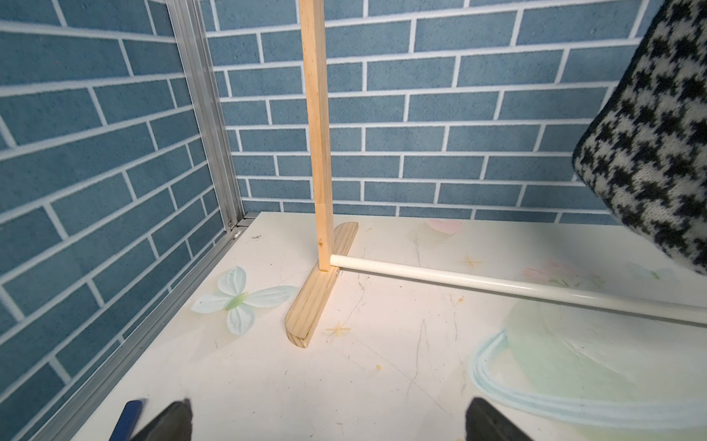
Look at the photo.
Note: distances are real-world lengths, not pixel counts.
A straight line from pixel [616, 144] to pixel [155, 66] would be 51.1 centimeters long.
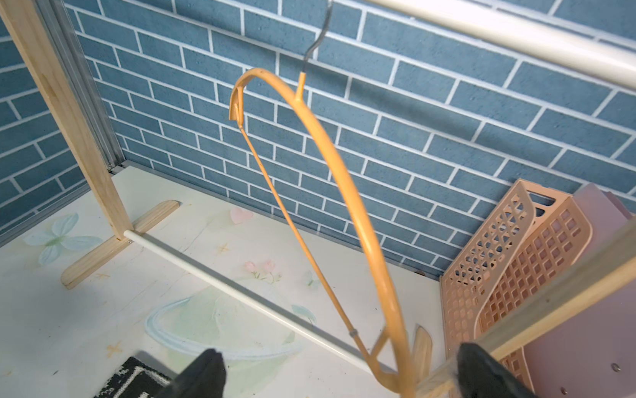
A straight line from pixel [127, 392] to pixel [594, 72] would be 54.3 centimeters long.
